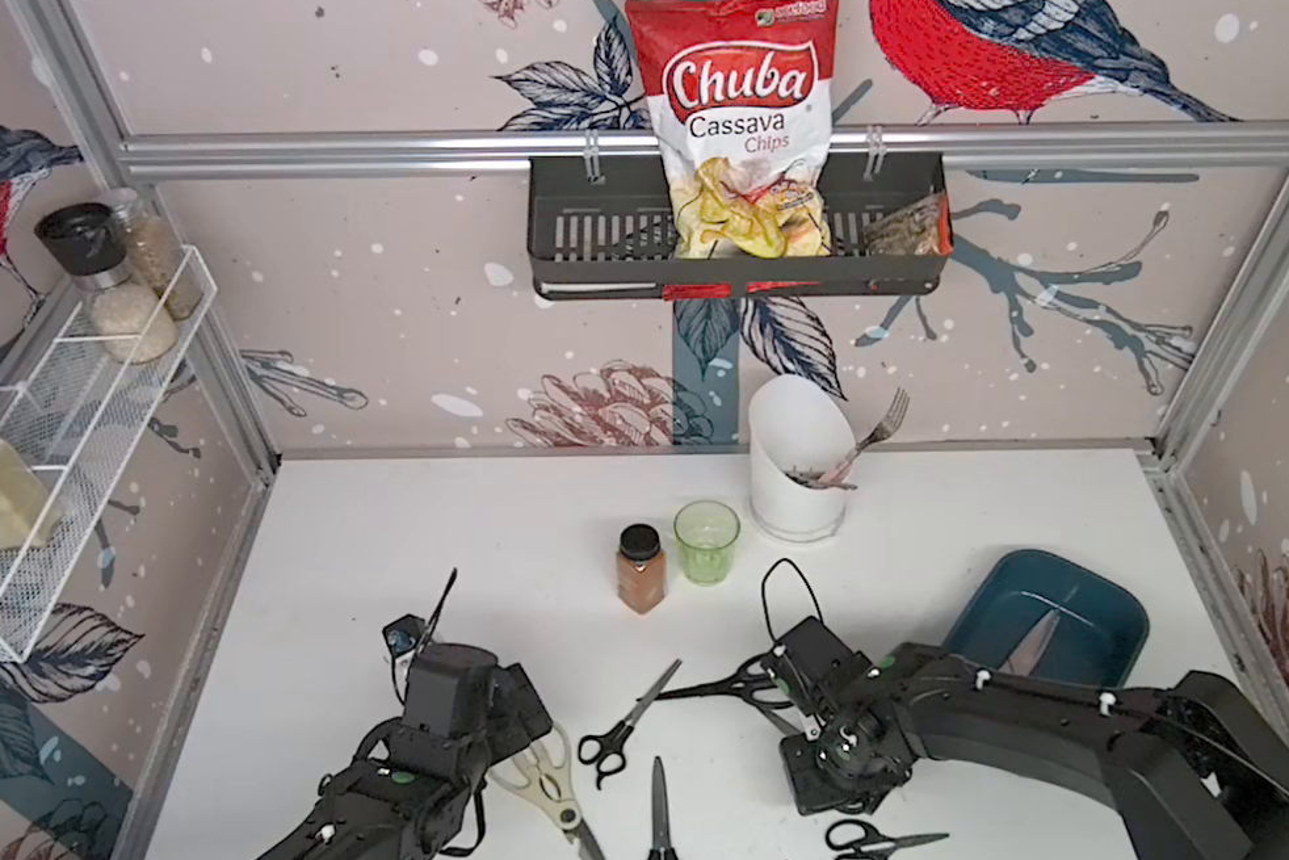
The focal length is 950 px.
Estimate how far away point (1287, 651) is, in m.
1.058
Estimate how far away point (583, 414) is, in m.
1.240
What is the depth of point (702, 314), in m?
1.145
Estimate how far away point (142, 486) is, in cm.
101.6
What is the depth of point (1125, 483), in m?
1.209
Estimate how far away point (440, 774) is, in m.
0.686
